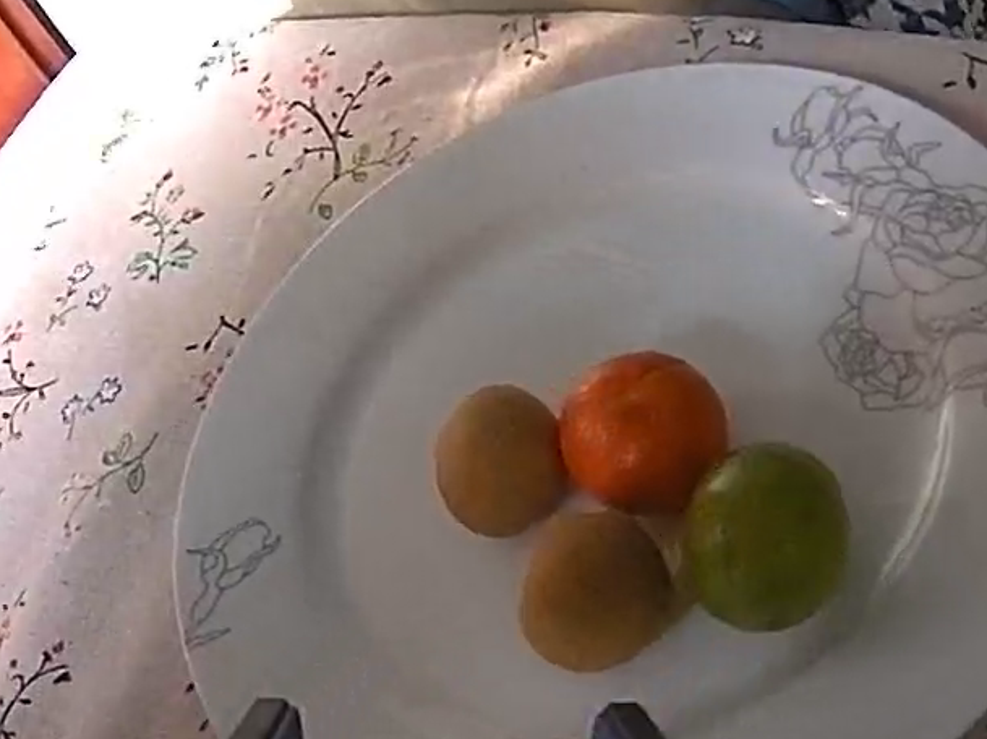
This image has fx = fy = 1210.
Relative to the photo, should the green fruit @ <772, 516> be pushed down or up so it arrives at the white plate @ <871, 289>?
up
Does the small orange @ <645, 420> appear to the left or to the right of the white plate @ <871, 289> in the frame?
left
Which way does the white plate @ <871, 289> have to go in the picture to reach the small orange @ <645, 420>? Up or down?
down
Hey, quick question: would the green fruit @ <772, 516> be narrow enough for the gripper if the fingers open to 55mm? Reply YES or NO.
YES
